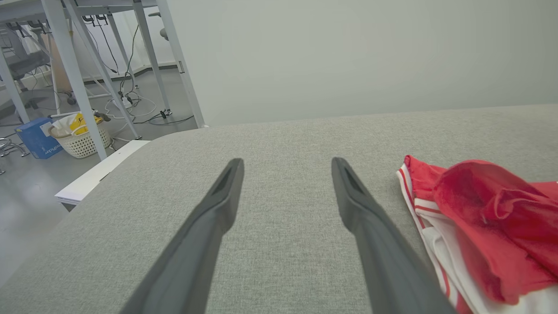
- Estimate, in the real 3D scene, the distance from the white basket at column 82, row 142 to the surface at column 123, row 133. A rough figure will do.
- Roughly 10 in
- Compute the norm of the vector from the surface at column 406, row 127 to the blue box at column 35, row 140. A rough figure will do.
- Roughly 74 in
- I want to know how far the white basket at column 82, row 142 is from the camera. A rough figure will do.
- Roughly 46 in
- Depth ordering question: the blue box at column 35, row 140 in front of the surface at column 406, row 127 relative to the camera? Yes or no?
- No
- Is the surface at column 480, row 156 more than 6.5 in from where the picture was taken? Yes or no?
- Yes
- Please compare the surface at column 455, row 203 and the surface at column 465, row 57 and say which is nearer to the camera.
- The surface at column 455, row 203
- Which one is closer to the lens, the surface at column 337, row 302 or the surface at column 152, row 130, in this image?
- The surface at column 337, row 302
